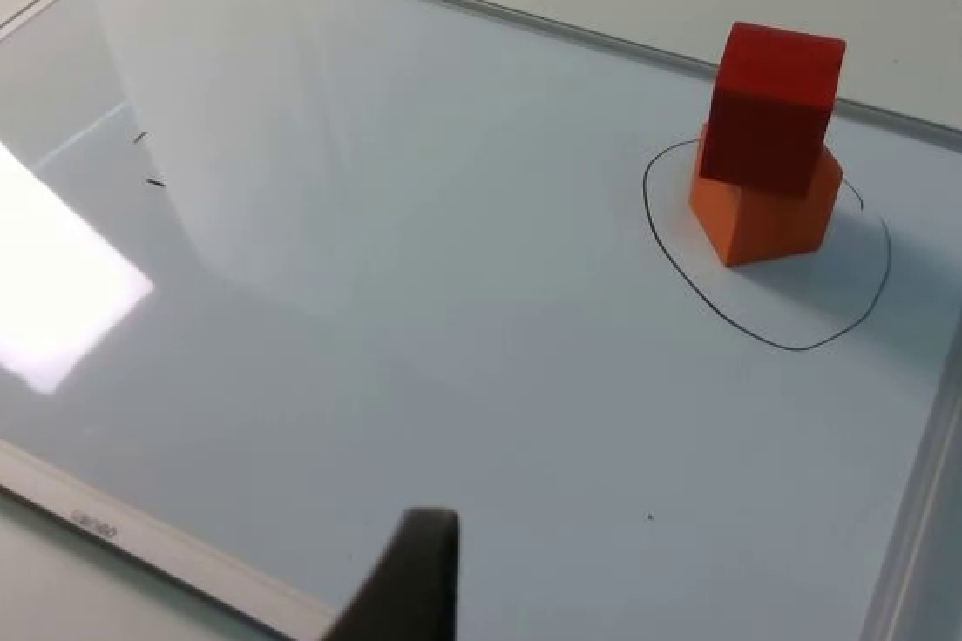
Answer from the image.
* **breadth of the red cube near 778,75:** 0.05 metres
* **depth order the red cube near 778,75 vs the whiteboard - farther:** the whiteboard
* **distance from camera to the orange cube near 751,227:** 0.49 metres
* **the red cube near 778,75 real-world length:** 0.07 metres
